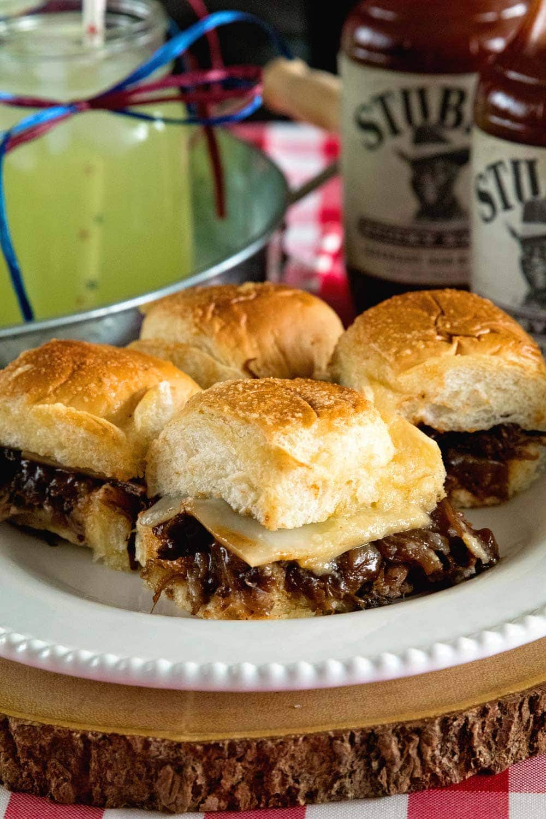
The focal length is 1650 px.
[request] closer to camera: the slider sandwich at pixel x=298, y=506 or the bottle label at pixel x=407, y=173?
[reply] The slider sandwich.
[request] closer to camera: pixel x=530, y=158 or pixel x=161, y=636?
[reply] Pixel x=161, y=636.
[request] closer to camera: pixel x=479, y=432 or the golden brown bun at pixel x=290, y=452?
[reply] The golden brown bun at pixel x=290, y=452.
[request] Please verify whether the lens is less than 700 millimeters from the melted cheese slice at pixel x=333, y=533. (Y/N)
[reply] Y.
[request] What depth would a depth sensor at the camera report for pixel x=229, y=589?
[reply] 388 millimeters.
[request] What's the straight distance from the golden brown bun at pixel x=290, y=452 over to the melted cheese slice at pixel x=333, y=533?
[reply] 22 millimeters.
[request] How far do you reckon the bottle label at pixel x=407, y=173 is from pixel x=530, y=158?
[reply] 88 millimeters.
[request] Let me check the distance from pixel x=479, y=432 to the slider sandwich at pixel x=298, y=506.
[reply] 79 millimeters.
